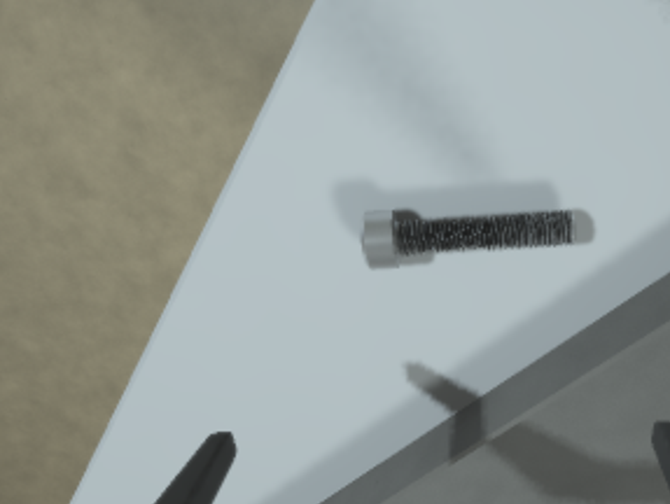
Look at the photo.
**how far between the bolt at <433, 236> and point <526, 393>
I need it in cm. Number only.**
7.0

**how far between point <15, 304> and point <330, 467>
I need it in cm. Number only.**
139.8

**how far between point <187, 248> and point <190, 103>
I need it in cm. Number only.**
31.2

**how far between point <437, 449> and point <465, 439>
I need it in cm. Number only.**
1.5

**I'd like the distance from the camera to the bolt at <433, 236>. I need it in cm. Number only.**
16.9

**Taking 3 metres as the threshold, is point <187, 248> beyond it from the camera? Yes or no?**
No.

